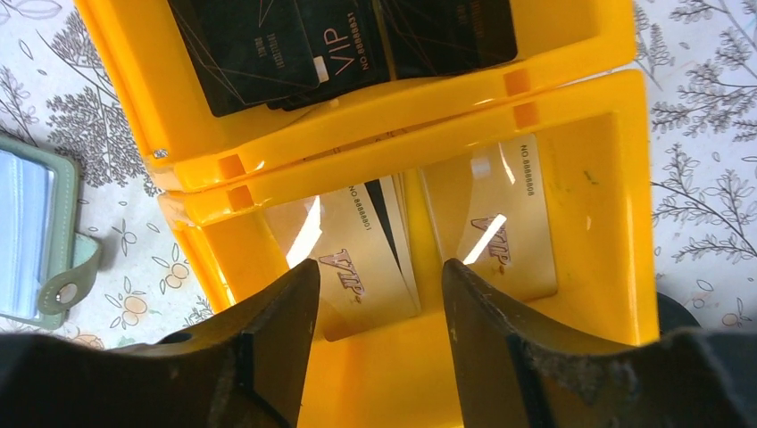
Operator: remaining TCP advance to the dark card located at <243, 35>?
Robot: 3.6 inches
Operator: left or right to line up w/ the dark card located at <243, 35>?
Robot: Left
